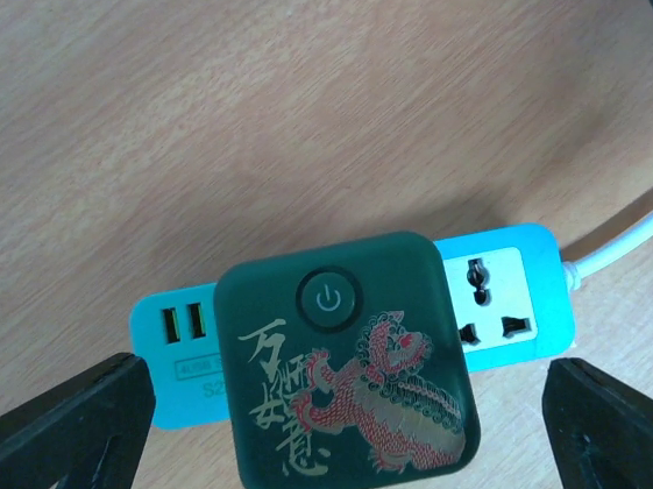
If the photo were cut along a vertical line running between the blue power strip and the dark green cube plug, which piece would hold the blue power strip, the right or left one?
Answer: Right.
In image coordinates where x increases rightward, what sign, positive or negative, does the horizontal displacement from the blue power strip to the dark green cube plug have?
Answer: Negative.
Would the blue power strip need a longer hook than the dark green cube plug to pull it in to the camera?
Answer: Yes.
Which would a tape measure from the camera show a bigger reading for, the blue power strip or the dark green cube plug?
Answer: The blue power strip.
